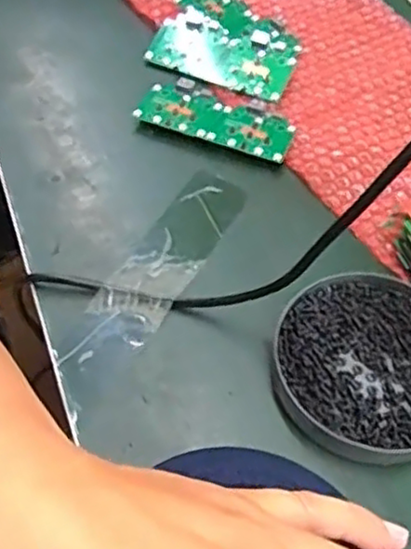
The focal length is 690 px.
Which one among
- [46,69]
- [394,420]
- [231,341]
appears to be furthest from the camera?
[46,69]

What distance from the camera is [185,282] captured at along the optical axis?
442mm

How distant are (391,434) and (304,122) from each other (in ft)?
0.84

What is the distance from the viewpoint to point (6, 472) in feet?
0.71

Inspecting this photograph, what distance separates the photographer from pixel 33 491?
212mm

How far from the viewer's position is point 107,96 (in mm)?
545

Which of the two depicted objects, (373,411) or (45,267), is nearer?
(373,411)

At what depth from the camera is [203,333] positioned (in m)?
0.43

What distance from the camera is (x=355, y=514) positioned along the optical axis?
0.854ft

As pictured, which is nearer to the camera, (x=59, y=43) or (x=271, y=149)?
(x=271, y=149)

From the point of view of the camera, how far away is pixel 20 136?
512mm

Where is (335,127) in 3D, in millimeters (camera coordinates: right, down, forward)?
(99, -113, 529)

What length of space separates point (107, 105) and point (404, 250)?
0.835ft

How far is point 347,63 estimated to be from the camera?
0.57 m

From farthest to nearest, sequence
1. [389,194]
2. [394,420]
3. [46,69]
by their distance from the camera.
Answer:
1. [46,69]
2. [389,194]
3. [394,420]

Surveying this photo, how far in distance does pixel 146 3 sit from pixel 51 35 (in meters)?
0.09

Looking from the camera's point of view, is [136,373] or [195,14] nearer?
[136,373]

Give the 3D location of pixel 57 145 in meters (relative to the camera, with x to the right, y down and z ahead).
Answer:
(-0.110, -0.096, 0.508)

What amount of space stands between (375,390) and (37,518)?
23.7 cm

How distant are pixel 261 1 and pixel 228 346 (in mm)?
340

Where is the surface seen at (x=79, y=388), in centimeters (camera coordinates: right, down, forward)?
(-7.3, 6.6, 39.8)

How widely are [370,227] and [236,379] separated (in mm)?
139

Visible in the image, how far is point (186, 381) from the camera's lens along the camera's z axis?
1.358 ft
